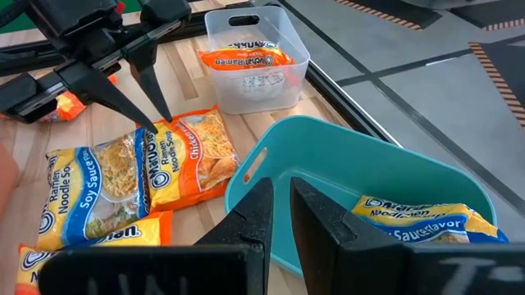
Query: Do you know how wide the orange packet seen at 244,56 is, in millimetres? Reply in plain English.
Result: Probably around 36 mm.
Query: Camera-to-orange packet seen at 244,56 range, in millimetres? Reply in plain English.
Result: Estimated at 358 mm.
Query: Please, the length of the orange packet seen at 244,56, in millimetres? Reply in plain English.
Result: It's 108 mm long.
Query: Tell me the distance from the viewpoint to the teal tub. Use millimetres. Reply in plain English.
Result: Approximately 295 mm.
